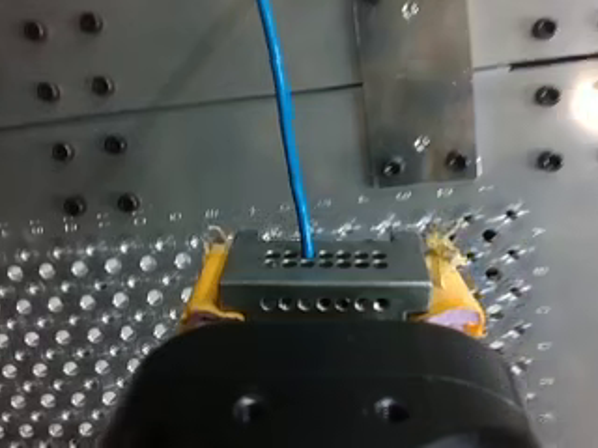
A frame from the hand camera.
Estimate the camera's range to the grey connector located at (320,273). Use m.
0.11 meters
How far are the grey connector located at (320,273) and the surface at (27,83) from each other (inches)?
10 inches
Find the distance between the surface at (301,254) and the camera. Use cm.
12 centimeters
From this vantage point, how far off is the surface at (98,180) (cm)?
31 centimeters
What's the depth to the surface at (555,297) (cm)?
29 centimeters
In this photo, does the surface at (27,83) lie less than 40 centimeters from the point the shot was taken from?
yes
